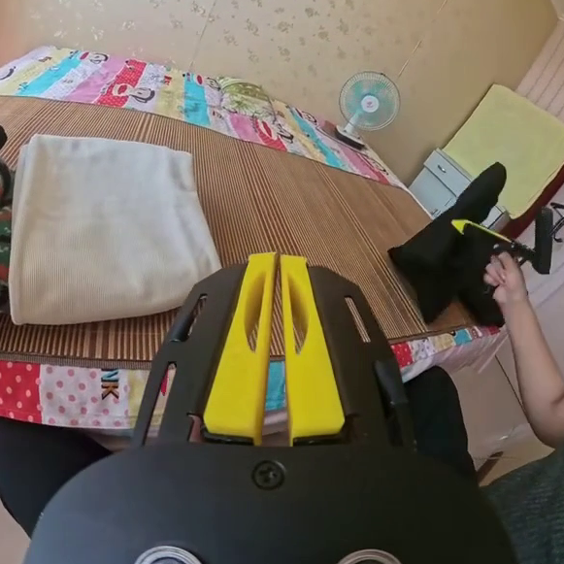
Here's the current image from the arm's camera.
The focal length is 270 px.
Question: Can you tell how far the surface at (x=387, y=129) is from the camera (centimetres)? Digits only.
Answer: 204

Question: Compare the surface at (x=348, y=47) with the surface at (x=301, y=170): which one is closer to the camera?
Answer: surface at (x=301, y=170)

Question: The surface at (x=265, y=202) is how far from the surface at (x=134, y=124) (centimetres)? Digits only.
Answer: 54

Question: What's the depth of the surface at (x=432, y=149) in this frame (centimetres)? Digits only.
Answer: 231

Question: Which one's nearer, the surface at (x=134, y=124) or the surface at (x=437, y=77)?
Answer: surface at (x=134, y=124)

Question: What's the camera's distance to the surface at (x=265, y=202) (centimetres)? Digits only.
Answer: 80

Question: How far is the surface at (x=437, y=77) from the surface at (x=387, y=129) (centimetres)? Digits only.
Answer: 68

